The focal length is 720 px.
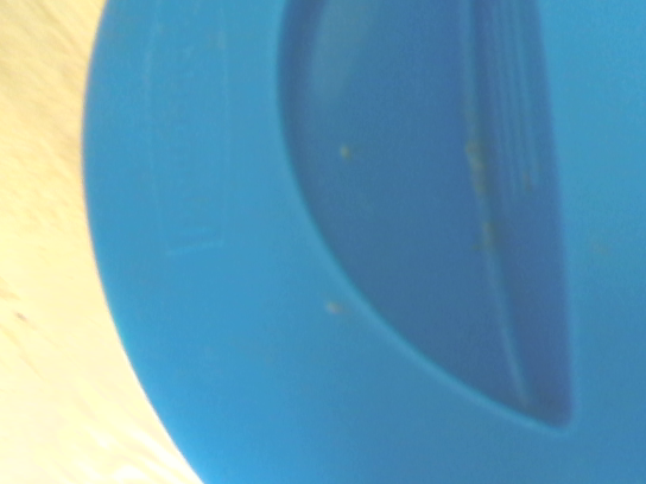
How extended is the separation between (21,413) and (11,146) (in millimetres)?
128

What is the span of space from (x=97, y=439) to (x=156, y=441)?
0.028 metres

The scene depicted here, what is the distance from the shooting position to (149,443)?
0.356 metres

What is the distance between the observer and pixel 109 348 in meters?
0.337

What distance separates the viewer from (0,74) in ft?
0.940

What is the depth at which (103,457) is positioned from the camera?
355 mm

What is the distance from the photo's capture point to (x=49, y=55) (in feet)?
0.939

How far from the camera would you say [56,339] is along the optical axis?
33.0 cm

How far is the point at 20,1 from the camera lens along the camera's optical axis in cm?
27.9

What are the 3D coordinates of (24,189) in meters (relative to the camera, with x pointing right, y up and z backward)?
(-0.124, 0.022, -0.303)

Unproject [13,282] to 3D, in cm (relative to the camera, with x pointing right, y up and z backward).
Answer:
(-13.5, -1.8, -31.7)

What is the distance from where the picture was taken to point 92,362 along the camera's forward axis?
33.8 cm

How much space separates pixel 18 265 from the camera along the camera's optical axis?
0.314m

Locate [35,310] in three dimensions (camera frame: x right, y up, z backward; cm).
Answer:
(-12.8, -3.0, -32.3)
